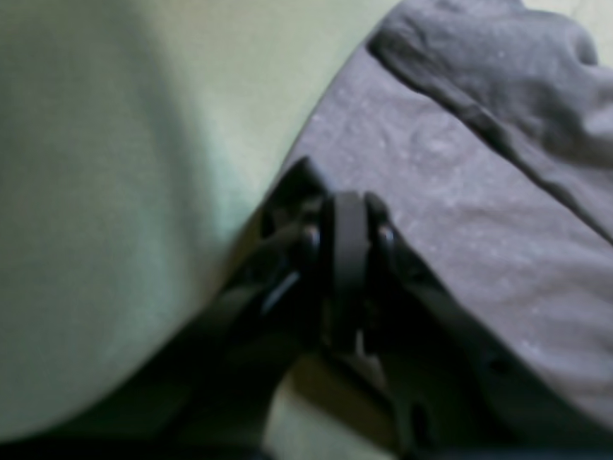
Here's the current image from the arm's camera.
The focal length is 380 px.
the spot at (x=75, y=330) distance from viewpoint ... 6 in
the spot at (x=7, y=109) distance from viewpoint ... 6 in
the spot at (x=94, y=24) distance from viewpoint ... 7 in
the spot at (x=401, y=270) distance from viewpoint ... 3 in
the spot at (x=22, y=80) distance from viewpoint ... 7 in
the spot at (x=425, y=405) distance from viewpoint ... 3 in
